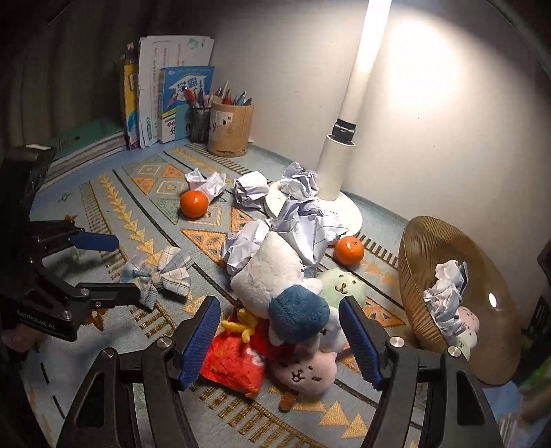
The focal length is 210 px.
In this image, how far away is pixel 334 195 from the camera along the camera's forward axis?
33.3 cm

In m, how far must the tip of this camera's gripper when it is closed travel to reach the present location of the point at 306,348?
0.04

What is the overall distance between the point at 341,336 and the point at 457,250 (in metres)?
0.30

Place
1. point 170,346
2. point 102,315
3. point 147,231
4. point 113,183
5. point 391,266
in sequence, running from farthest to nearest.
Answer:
1. point 113,183
2. point 391,266
3. point 147,231
4. point 102,315
5. point 170,346

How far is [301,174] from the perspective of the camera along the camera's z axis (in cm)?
30.3

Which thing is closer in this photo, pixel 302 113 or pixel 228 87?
pixel 302 113

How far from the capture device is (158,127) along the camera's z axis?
42.4 cm

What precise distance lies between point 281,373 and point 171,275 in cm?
13.6

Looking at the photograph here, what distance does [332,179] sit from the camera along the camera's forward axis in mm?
309

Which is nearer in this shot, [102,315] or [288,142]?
[102,315]

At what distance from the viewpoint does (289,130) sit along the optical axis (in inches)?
15.56

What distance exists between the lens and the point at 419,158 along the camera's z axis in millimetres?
267

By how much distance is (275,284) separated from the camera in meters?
0.14

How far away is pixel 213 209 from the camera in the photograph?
0.29 m

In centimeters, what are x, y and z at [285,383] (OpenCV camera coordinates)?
(0.6, 10.7, 13.8)

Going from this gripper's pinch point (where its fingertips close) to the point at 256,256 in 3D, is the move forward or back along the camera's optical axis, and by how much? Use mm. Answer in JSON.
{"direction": "forward", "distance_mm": 24}

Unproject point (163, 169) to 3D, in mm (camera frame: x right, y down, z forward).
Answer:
(-227, -149, 358)

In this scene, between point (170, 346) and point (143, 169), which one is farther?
point (143, 169)

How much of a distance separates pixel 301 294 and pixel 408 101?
0.33 metres

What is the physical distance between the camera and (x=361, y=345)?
0.260ft

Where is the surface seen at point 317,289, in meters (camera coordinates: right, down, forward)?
(0.027, 0.031, 0.141)

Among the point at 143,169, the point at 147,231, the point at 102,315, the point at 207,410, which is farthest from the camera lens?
the point at 143,169

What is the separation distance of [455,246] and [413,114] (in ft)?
0.77

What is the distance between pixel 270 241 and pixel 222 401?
0.440 feet

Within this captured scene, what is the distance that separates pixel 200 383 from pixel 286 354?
0.08m

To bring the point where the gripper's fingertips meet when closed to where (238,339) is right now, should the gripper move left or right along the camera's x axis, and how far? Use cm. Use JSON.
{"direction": "left", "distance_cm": 3.2}

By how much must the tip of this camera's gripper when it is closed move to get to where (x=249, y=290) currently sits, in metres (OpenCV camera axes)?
(-0.021, -0.004, 0.014)
